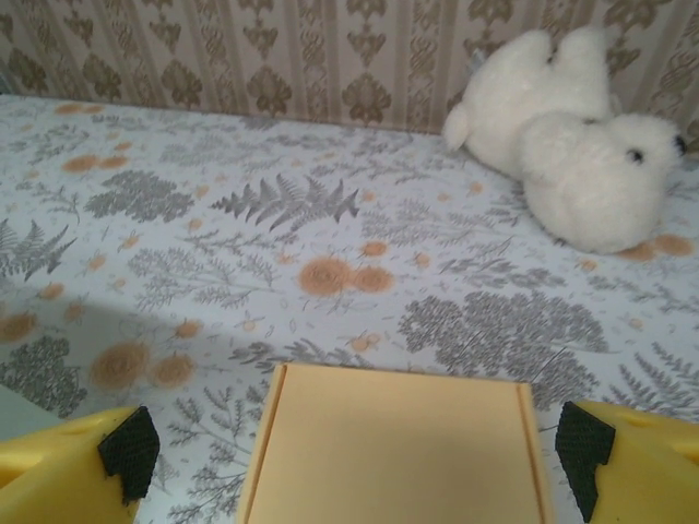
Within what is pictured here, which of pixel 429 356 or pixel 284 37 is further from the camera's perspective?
pixel 284 37

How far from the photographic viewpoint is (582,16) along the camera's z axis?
0.451m

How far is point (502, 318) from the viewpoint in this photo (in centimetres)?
33.7

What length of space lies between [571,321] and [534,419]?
0.128 metres

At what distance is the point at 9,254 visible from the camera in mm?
404

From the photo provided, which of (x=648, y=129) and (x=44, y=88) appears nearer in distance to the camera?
(x=648, y=129)

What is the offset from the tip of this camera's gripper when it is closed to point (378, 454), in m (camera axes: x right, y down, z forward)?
(0.012, 0.066, 0.131)

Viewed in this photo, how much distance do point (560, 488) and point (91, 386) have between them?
0.317 metres

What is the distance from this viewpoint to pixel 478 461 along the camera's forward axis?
219 mm

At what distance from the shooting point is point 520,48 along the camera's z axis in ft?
1.356

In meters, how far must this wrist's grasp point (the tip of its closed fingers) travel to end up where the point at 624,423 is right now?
0.051

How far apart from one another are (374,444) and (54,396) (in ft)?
0.764

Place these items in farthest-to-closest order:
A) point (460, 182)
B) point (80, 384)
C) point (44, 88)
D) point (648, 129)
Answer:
point (44, 88) → point (460, 182) → point (648, 129) → point (80, 384)

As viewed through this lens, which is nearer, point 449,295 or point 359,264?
point 449,295

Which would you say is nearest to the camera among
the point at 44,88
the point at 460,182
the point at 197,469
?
the point at 197,469

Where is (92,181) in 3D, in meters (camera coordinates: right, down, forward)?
(-0.302, -0.093, 0.491)

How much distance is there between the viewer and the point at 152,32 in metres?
0.586

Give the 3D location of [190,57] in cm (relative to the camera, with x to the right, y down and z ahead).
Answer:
(-22.9, -28.9, 59.8)

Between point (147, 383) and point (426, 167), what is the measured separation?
1.174 ft

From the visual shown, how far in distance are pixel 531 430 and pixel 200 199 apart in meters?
0.384

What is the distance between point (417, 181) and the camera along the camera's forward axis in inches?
18.63

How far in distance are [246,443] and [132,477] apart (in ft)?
0.663

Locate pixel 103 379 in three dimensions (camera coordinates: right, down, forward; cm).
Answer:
(-18.1, 8.5, 30.6)

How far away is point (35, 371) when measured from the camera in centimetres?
31.2

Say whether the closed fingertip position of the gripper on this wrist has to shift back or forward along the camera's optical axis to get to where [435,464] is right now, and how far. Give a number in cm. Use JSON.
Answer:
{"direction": "forward", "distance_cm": 12.6}

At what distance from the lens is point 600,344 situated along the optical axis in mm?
317

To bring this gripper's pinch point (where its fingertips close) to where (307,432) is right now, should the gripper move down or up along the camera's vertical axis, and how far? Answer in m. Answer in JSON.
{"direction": "down", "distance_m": 0.059}
